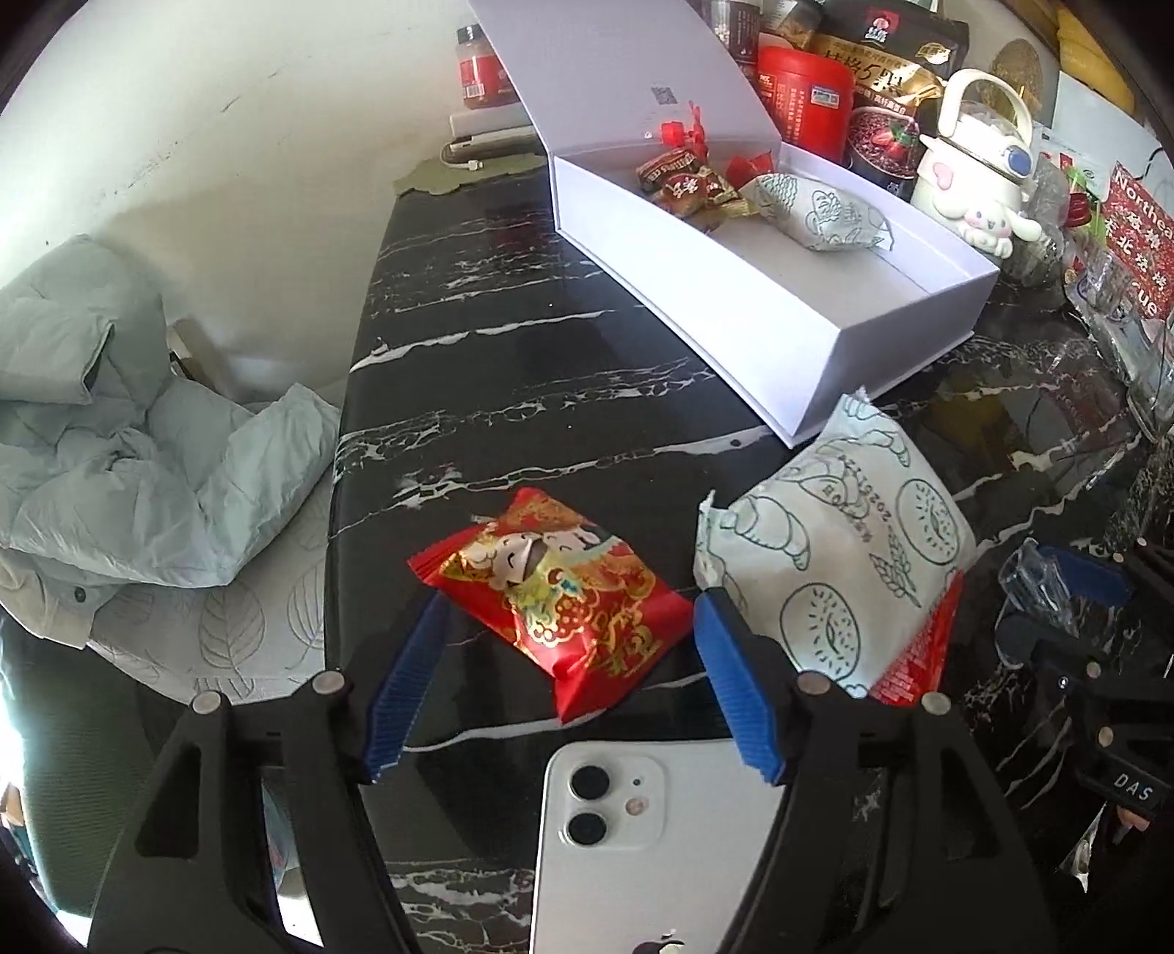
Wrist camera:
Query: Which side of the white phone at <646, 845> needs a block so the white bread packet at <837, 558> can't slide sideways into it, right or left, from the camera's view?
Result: right
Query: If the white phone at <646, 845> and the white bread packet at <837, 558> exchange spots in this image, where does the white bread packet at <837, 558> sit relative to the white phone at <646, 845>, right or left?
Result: left
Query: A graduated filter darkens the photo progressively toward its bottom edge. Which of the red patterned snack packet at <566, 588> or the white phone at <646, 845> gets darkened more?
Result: the white phone
